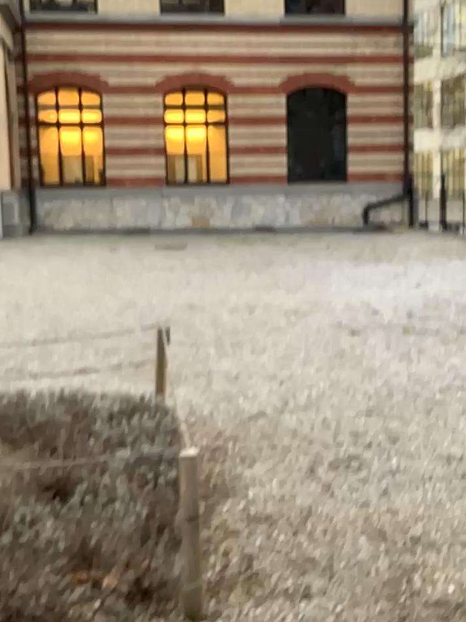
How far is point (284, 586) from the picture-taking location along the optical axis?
392 cm

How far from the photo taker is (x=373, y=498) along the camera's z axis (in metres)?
4.79

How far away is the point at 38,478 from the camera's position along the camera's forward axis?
4.74 metres

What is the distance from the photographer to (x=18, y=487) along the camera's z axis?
15.3 ft

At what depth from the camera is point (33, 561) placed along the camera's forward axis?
155 inches

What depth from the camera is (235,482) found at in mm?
4968

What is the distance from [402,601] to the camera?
3796 millimetres
